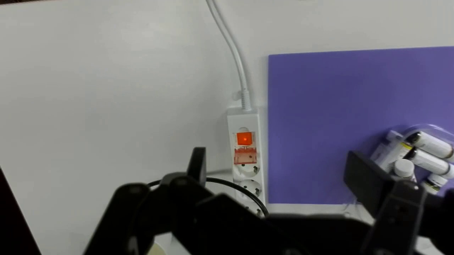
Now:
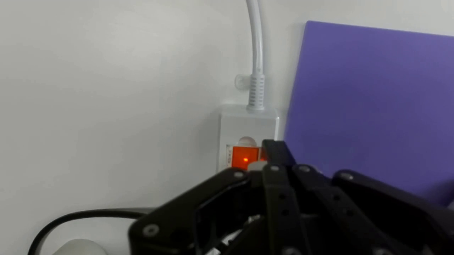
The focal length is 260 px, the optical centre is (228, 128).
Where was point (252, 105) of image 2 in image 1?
[243, 108]
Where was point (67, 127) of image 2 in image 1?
[140, 133]
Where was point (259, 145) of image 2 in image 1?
[250, 130]
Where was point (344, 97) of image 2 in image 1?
[299, 95]
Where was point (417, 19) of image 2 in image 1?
[334, 44]
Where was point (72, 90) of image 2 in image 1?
[140, 112]
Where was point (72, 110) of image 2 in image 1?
[141, 123]
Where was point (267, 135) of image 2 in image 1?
[254, 125]
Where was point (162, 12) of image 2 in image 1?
[185, 62]
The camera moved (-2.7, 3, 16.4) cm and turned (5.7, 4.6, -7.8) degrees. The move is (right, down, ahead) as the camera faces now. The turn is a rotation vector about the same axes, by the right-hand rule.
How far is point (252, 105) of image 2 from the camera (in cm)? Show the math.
Same point in image 1: (243, 108)
Lens distortion: small
Without the rotation = (243, 108) rotated by (-5.7, -4.6, 7.8) degrees = (223, 135)
Shift in y = 135 − 105 = 30 px
Pixels from centre = 135 − 128 = 7 px
Depth = (focal length × move down − pixels from centre × move ahead) / shift = (260 × 3 − 7 × 16.4) / 30 = (780 − 114.8) / 30 = 665.2 / 30 = 22.2 cm
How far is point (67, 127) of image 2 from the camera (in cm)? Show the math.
Same point in image 1: (140, 133)
Lens distortion: small
Without the rotation = (140, 133) rotated by (-5.7, -4.6, 7.8) degrees = (114, 146)
Shift in x = 114 − 67 = 47 px
Pixels from centre = 114 − 228 = -114 px
Depth = (focal length × move right − pixels from centre × move ahead) / shift = (260 × (-2.7) − (-114) × 16.4) / 47 = (-702 − (-1869.6)) / 47 = 1167.6 / 47 = 24.8 cm
